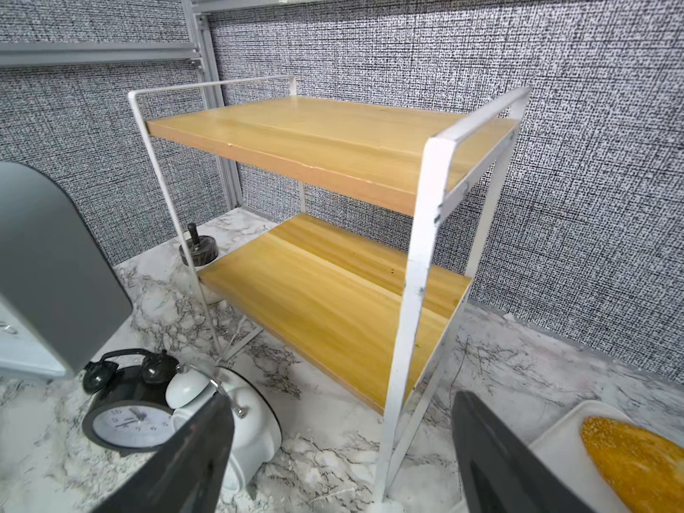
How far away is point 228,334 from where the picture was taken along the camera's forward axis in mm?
514

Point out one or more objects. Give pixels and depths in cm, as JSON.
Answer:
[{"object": "white tray", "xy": [564, 430], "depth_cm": 37.1}]

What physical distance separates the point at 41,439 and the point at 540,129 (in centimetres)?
79.2

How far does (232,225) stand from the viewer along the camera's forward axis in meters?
0.808

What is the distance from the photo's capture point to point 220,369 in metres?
0.314

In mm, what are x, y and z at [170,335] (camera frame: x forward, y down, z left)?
(512, 129, 304)

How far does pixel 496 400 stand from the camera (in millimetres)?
407

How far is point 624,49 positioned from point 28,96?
947mm

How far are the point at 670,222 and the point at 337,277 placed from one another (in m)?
0.444

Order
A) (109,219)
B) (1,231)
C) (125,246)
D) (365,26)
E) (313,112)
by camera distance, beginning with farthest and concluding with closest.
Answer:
1. (125,246)
2. (109,219)
3. (365,26)
4. (313,112)
5. (1,231)

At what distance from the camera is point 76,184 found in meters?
0.629

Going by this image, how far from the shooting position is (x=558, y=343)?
479 millimetres

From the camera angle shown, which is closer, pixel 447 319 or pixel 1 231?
pixel 1 231

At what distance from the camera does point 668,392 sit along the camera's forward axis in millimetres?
410

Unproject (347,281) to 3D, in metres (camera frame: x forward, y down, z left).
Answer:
(0.360, 0.029, -0.006)

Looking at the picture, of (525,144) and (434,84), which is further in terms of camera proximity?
(434,84)

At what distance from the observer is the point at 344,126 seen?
24.5cm

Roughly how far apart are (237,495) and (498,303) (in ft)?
1.665
